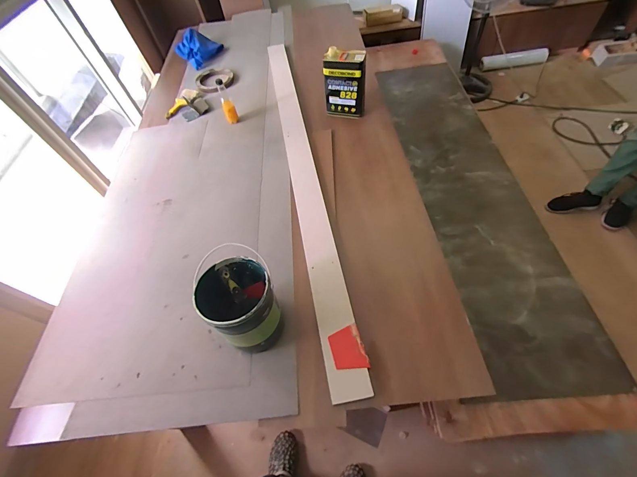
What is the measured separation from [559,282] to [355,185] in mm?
800

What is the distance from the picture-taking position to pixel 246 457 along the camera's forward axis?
1214 mm

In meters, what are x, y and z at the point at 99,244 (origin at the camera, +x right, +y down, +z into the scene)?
(-0.841, 0.022, 1.152)

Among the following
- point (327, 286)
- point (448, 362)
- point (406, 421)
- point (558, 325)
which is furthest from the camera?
point (406, 421)

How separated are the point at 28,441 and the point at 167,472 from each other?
2.036 feet

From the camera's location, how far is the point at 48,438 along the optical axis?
765mm

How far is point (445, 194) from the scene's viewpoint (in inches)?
53.09

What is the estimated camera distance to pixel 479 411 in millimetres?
886

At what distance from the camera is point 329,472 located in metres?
1.126

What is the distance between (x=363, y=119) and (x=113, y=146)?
211.5 centimetres

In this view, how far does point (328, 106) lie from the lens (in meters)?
1.324

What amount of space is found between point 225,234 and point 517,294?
1.053m

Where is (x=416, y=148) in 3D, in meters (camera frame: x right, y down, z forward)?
(0.494, -0.454, 1.507)

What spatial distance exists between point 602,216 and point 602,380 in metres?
1.032

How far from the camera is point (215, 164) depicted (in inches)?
49.88

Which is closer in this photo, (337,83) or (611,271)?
(337,83)

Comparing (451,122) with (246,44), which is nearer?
(451,122)

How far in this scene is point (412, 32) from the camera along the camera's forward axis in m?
2.148

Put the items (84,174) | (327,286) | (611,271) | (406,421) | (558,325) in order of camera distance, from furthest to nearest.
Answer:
(84,174), (611,271), (406,421), (558,325), (327,286)

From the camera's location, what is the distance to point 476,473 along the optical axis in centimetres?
107.0

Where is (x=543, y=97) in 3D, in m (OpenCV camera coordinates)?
(1.525, -0.957, 2.027)

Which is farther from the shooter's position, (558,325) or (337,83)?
(337,83)

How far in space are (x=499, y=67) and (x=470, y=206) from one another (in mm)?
1564
